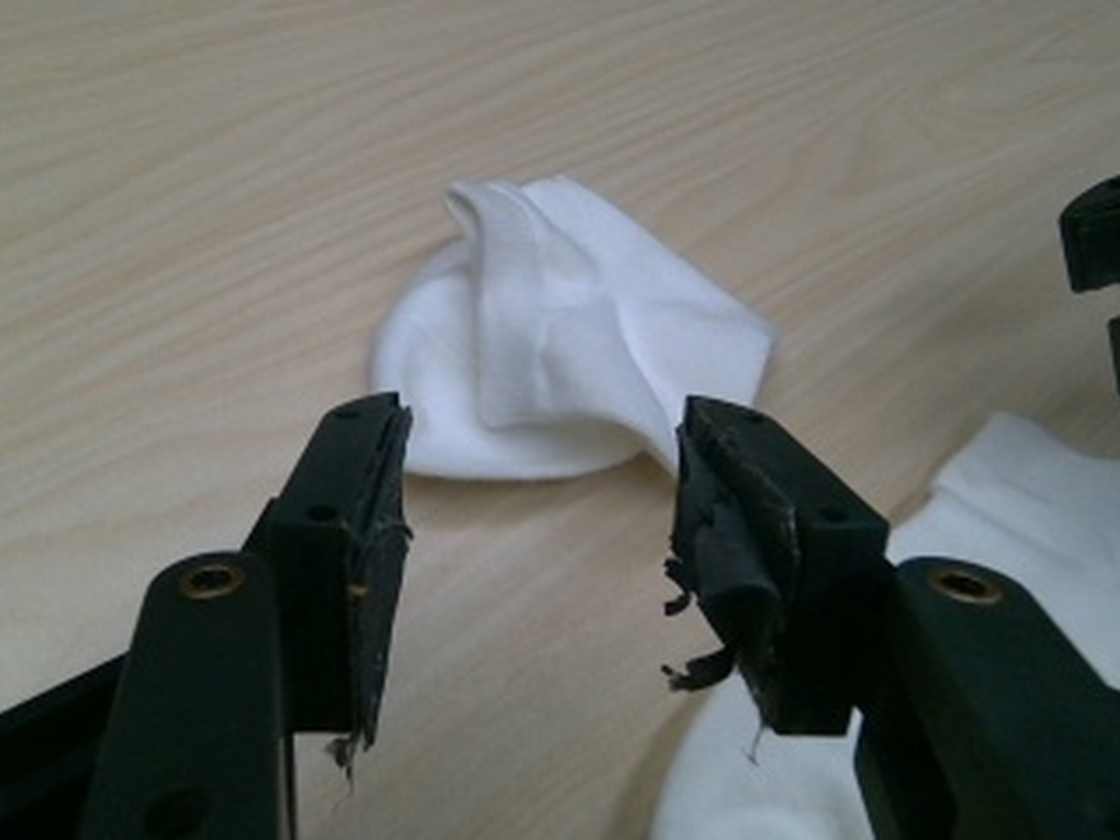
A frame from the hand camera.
object width the white cloth at <554, 334>	0.096 metres.
measured depth of the white cloth at <554, 334>	0.171 metres.
